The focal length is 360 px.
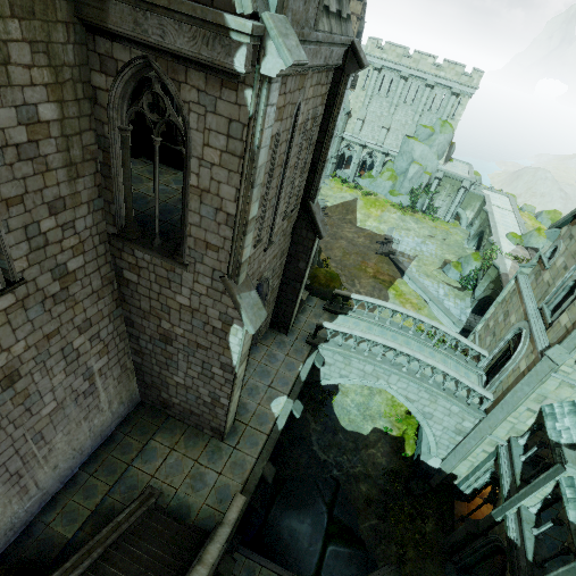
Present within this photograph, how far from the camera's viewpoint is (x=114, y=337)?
38.6ft

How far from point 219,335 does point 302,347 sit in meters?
8.41

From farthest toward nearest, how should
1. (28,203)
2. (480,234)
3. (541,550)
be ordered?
(480,234)
(541,550)
(28,203)

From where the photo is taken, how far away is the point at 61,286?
30.6ft

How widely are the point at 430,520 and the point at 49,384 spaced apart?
63.0 ft

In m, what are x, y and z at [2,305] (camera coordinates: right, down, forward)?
(-6.13, 0.37, 8.03)

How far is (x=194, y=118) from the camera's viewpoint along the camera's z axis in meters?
7.55

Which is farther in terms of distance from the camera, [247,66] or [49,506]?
[49,506]

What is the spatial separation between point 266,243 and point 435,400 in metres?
11.9

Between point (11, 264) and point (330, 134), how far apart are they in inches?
411

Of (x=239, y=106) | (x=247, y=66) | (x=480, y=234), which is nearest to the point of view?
(x=247, y=66)

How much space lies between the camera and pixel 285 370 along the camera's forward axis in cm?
1707

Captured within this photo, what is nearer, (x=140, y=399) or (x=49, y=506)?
(x=49, y=506)

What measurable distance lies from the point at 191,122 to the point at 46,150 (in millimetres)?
3014

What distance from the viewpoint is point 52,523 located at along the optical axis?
35.1 feet

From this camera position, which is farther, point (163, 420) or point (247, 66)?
point (163, 420)

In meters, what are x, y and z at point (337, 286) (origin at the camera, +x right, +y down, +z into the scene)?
(3.14, -0.06, 22.42)

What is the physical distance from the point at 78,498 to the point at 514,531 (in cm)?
1593

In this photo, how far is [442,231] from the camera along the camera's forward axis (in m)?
46.5

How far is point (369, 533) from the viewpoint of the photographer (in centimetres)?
1816

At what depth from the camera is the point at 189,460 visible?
12.9m

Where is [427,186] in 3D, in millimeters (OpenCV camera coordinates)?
(18754, -13475, 48288)

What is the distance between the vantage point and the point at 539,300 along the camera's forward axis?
1724cm
